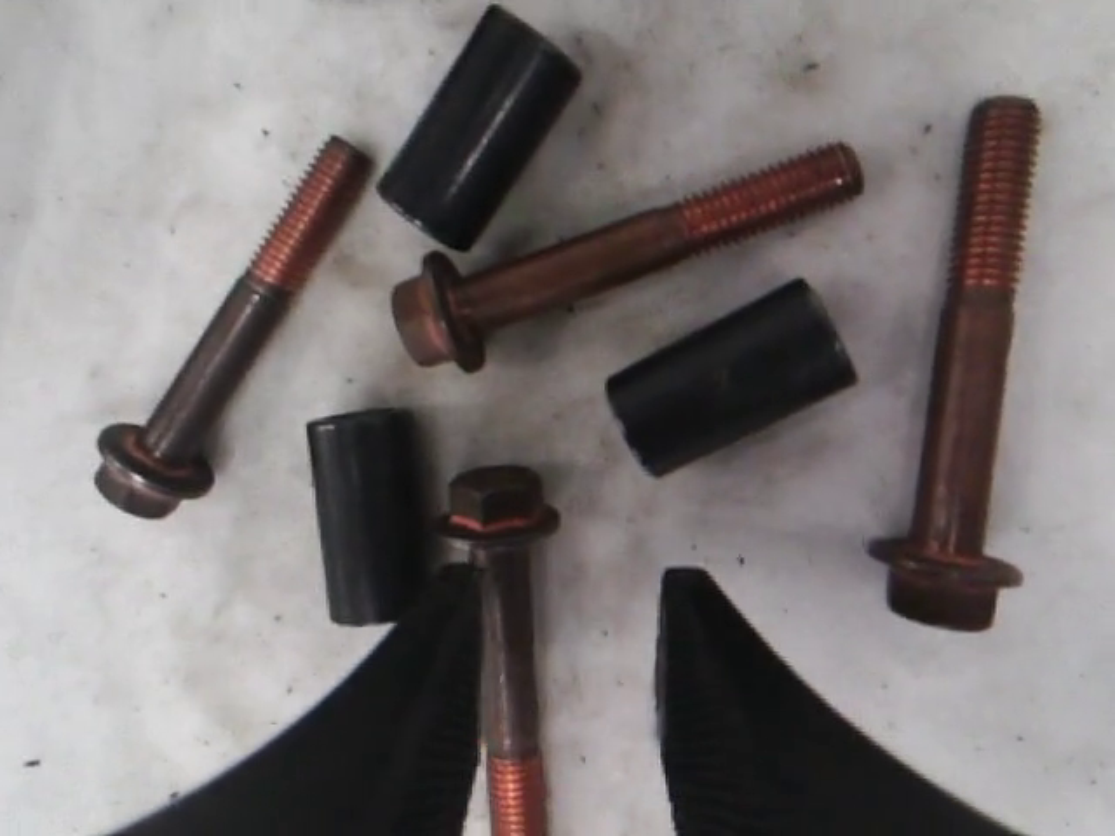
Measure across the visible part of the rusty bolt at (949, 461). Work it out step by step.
Real size ≈ 6.3 cm
Edges: (943, 625), (960, 185)
Apparent size = √((960 − 943)² + (625 − 185)²) = 440 px
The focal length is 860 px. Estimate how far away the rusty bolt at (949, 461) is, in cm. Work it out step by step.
Distance from the camera = focal length × real size / apparent size = 860 × 6.3 / 440 = 12.3 cm
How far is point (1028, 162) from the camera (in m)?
0.122
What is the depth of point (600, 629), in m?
0.150
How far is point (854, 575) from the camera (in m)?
0.139
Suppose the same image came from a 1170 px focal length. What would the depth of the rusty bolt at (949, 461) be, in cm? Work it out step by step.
Distance from the camera = focal length × real size / apparent size = 1170 × 6.3 / 440 = 16.8 cm
